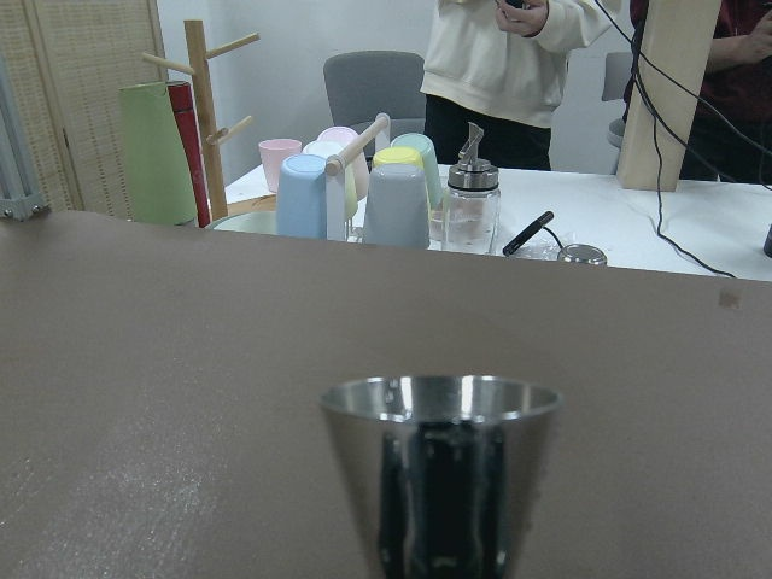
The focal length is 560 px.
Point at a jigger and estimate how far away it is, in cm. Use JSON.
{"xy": [440, 452], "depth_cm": 19.3}
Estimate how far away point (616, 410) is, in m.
0.377
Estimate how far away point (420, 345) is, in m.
0.444
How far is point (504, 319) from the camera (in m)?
0.476
